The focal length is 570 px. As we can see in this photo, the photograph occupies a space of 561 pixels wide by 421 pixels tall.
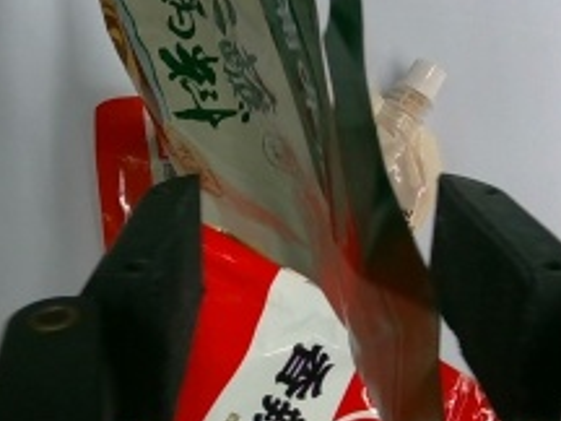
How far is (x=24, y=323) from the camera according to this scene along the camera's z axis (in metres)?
0.066

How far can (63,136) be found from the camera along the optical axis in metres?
0.245

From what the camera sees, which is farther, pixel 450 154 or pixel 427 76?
pixel 450 154

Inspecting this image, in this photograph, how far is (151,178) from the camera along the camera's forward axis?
233 mm

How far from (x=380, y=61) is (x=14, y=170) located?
0.182 meters

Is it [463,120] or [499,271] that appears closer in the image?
[499,271]

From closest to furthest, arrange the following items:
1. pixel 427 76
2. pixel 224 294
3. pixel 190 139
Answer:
pixel 190 139 < pixel 224 294 < pixel 427 76

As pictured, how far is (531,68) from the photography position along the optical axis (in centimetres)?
30.6

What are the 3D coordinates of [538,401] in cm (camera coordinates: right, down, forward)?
(3.3, 2.4, 7.3)

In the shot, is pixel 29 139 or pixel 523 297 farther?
pixel 29 139

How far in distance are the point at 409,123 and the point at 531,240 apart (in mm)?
204

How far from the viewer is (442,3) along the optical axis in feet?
0.975

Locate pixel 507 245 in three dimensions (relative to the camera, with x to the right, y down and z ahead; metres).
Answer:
(0.029, 0.004, 0.073)

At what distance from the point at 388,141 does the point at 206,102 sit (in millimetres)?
144

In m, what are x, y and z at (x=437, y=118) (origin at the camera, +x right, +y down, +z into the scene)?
(0.081, -0.048, 0.290)

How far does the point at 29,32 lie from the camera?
0.807ft

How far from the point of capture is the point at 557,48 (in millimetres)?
312

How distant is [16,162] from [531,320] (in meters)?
0.227

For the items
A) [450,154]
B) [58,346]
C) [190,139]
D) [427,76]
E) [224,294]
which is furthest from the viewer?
[450,154]

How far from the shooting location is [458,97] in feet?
0.964

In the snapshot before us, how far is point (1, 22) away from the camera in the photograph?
24.4cm

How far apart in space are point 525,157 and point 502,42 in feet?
0.209

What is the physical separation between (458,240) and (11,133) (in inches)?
8.42
